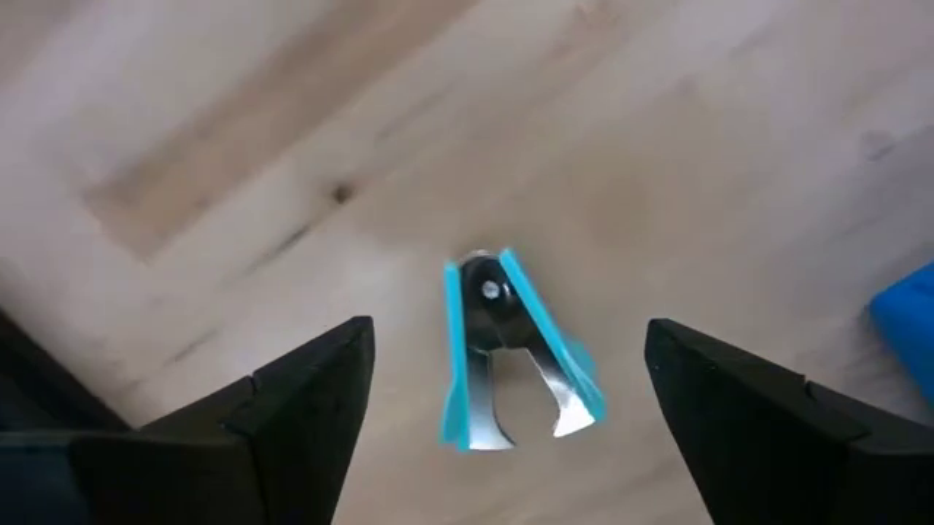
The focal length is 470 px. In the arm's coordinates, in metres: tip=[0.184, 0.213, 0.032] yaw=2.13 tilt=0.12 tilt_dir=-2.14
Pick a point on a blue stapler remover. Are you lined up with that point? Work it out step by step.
Blue stapler remover: pixel (498, 318)
Spot straight below the gripper: (511, 315)
Error right in the image: about -0.003 m
Error up in the image: about -0.001 m
Image right, in the arm's axes = (cos(yaw), sin(yaw)) = (cos(2.13), sin(2.13)) = (-0.531, 0.848)
Image up, in the arm's axes = (-sin(yaw), cos(yaw)) = (-0.848, -0.531)
Move = error right * image right + error up * image up = -0.003 * (-0.531, 0.848) + (-0.001) * (-0.848, -0.531) = (0.002, -0.002) m
Target = tip + move = (0.184, 0.213) + (0.002, -0.002) = (0.186, 0.211) m
Length of the move = sqrt(0.002^2 + (-0.002)^2) = 0.003 m
Lined up (within 0.02 m)? 0.003 < 0.02, so yes
